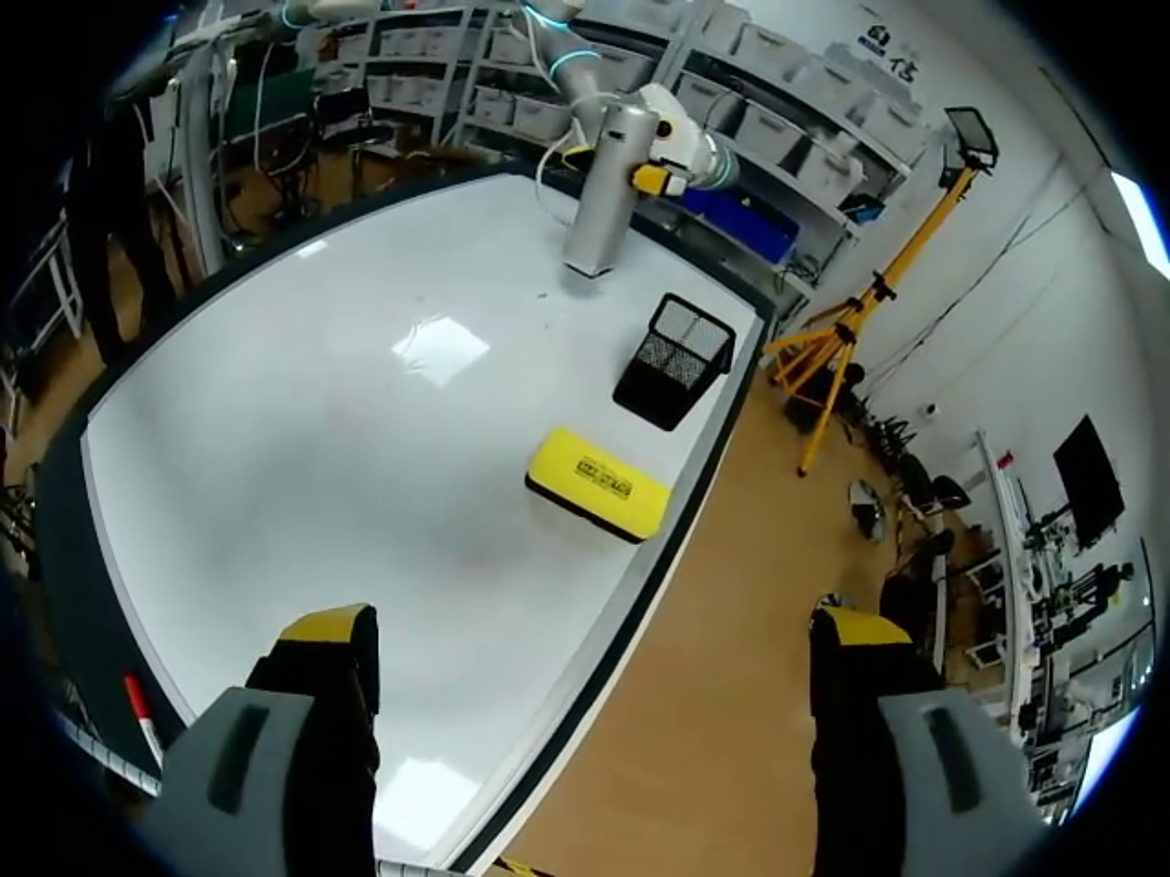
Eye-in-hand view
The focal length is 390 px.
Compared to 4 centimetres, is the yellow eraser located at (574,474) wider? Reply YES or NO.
YES
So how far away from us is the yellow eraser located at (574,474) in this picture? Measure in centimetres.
29.1 centimetres
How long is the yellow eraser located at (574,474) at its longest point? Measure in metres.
0.108 metres
